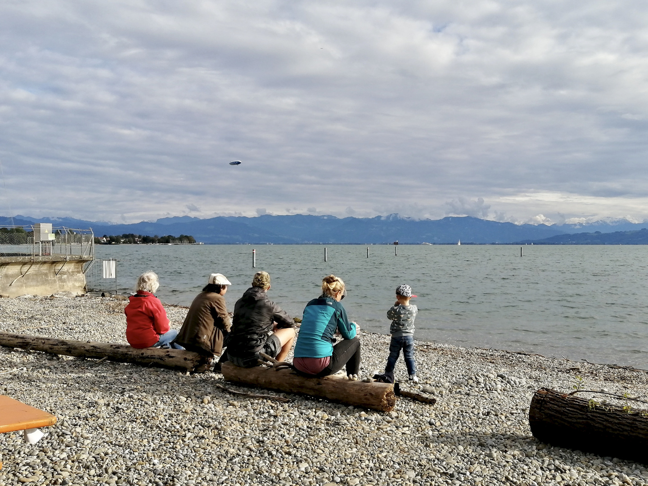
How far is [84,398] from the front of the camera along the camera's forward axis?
21.6 ft

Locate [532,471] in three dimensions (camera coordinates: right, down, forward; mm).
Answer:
(2105, 2305, 5027)

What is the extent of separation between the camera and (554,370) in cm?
1241

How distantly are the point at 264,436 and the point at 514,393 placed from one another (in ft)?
16.6

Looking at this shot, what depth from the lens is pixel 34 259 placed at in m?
26.6

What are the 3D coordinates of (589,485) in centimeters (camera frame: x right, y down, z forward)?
(254, 232, 477)

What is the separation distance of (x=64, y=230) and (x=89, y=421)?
2654 cm

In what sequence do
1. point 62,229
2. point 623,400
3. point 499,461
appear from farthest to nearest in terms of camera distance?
point 62,229
point 623,400
point 499,461

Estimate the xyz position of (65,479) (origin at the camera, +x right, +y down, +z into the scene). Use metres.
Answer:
(-2.27, 2.07, 4.36)

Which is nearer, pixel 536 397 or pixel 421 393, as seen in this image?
pixel 536 397

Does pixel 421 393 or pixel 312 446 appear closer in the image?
pixel 312 446

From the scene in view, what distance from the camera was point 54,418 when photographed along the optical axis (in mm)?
4016

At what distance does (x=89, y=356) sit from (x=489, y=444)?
681 cm

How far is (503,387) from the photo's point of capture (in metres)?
8.95

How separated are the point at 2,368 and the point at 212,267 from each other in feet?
198

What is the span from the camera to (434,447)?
5547mm

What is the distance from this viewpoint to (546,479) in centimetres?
488

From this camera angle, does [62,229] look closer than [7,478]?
No

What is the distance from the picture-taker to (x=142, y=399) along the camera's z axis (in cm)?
659

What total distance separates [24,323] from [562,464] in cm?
1538

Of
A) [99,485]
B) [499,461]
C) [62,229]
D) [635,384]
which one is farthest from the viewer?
[62,229]

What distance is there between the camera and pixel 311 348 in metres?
6.55

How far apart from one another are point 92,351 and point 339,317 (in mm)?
4954
